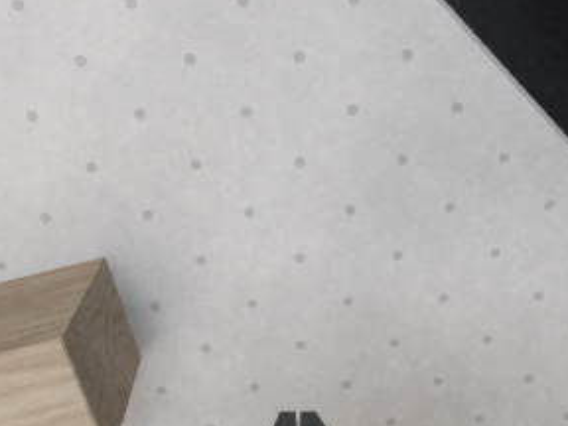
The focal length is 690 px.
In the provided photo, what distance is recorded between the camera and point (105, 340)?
218 millimetres

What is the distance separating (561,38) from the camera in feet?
2.712

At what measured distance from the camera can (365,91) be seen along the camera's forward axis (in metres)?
0.225

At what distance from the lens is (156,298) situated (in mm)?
245

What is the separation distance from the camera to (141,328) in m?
0.249

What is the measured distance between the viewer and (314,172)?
0.233 metres

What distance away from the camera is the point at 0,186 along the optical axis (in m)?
0.230

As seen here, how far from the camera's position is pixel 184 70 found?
0.722ft

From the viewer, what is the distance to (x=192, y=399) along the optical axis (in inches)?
10.20
